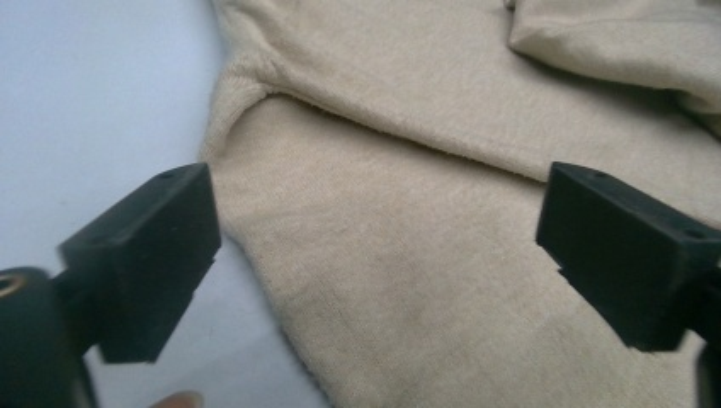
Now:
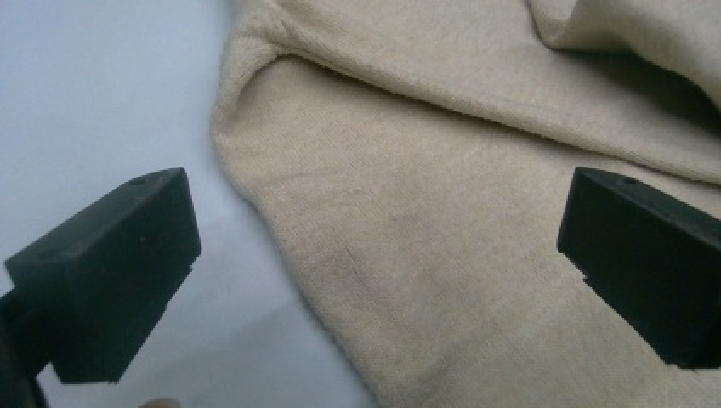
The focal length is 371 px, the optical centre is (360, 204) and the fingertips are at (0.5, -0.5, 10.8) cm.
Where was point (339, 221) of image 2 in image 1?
[325, 261]
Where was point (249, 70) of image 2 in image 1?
[238, 109]
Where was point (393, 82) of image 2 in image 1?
[380, 122]
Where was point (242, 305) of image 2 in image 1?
[225, 348]
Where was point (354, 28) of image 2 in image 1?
[343, 68]
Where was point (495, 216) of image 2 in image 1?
[479, 256]
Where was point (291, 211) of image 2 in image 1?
[277, 251]
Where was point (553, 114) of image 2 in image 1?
[534, 155]
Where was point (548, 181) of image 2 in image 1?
[530, 220]
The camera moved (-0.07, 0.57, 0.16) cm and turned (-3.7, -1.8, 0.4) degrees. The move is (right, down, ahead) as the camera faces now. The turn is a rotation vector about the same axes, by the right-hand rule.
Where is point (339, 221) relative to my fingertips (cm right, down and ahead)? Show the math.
Match in image 1: (325, 261)
Lens distortion: small
With the camera's turn undone = (325, 261) rotated by (3.7, 1.8, -0.4) degrees = (337, 237)
Disparity in y = 237 - 221 = 16 px
Pixels from centre = 237 - 204 = 33 px
Depth = (focal length * move down - pixels from centre * move ahead) / disparity = (371 * 0.57 - 33 * 0.16) / 16 = (211.47 - 5.28) / 16 = 206.19 / 16 = 12.9 cm
Right of the camera = (x - centre x) * depth / focal length = (339 - 360) * 12.9 / 371 = -0.7 cm
Down from the camera = (y - centre y) * depth / focal length = (221 - 204) * 12.9 / 371 = 0.6 cm
Offset = (right, down, depth) - fingertips = (-0.7, 0.6, 12.9) - (0.5, -0.5, 10.8) = (-1.2, 1.1, 2.1) cm
Between the fingers? no
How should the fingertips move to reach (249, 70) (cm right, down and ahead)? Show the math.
Match in image 1: (238, 109)
Lens distortion: small
With the camera's turn undone = (238, 109) rotated by (3.7, 1.8, -0.4) degrees = (248, 85)
Disparity in y = 85 - 70 = 15 px
Pixels from centre = 85 - 204 = -119 px
Depth = (focal length * move down - pixels from centre * move ahead) / disparity = (371 * 0.57 - (-119) * 0.16) / 15 = (211.47 - (-19.04)) / 15 = 230.51 / 15 = 15.4 cm
Right of the camera = (x - centre x) * depth / focal length = (249 - 360) * 15.4 / 371 = -4.6 cm
Down from the camera = (y - centre y) * depth / focal length = (70 - 204) * 15.4 / 371 = -5.6 cm
Offset = (right, down, depth) - fingertips = (-4.6, -5.6, 15.4) - (0.5, -0.5, 10.8) = (-5.1, -5.1, 4.6) cm
Between the fingers? no
